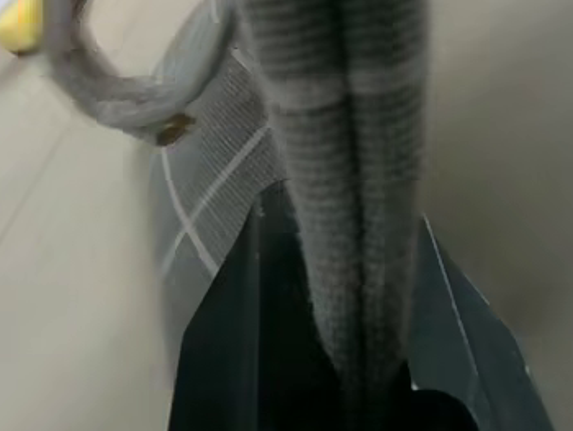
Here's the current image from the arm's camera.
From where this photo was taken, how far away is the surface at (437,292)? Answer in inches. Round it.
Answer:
3 in
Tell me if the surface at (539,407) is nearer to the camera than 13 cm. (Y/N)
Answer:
Y
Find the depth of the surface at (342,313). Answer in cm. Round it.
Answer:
6 cm
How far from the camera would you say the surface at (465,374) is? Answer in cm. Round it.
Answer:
6 cm
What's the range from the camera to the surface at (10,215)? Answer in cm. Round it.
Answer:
33 cm
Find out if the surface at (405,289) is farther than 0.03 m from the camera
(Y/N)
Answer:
Y
